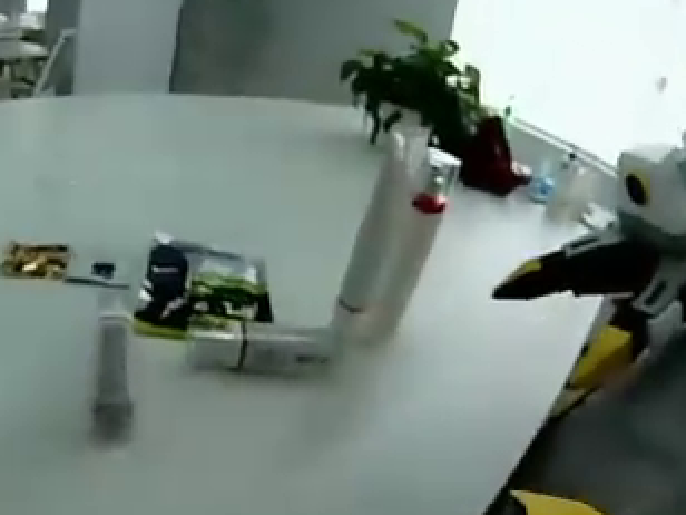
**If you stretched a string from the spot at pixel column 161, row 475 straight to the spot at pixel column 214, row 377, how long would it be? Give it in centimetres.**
About 9.7 centimetres.

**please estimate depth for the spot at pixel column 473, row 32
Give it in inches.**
About 97.1 inches.

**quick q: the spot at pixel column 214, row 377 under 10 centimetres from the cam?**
No.

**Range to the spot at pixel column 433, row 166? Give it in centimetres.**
About 39.8 centimetres.

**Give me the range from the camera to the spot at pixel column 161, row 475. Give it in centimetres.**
About 23.6 centimetres.

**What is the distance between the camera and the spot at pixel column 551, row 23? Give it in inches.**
About 86.3 inches.

